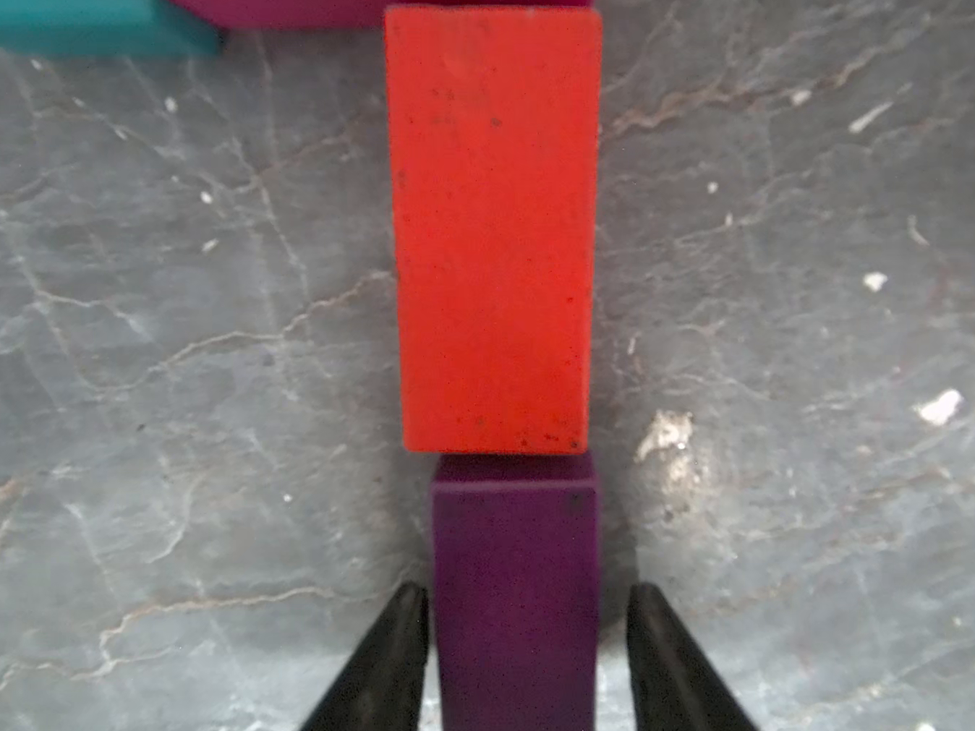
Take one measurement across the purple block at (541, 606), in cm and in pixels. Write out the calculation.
True span ≈ 2.7 cm
Edges: (434, 608), (600, 605)
Apparent span = √((600 − 434)² + (608 − 605)²) = 166 px
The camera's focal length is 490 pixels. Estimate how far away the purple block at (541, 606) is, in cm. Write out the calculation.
Distance = focal length × true span / apparent span = 490 × 2.7 / 166 = 8.0 cm
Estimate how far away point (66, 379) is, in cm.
9.0
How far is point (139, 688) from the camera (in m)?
0.104
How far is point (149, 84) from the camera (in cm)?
8.0
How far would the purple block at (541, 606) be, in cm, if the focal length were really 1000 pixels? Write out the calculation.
Distance = focal length × true span / apparent span = 1000 × 2.7 / 166 = 16.3 cm
